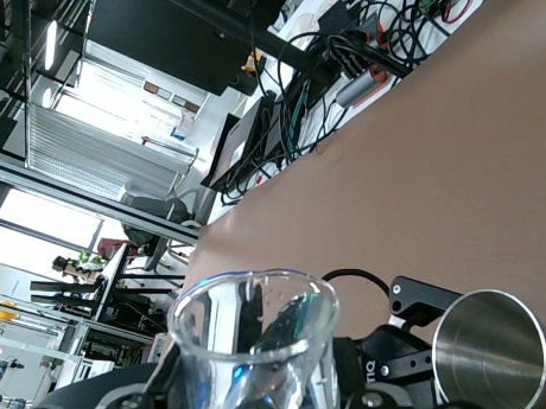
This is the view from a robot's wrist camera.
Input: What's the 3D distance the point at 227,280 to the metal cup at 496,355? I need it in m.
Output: 0.108
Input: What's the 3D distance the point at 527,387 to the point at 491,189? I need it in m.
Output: 0.257
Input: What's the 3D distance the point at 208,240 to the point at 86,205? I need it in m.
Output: 0.344
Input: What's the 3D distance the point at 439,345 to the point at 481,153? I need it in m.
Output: 0.283
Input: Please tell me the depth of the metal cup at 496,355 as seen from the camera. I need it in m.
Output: 0.175
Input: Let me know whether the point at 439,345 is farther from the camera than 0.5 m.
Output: nope
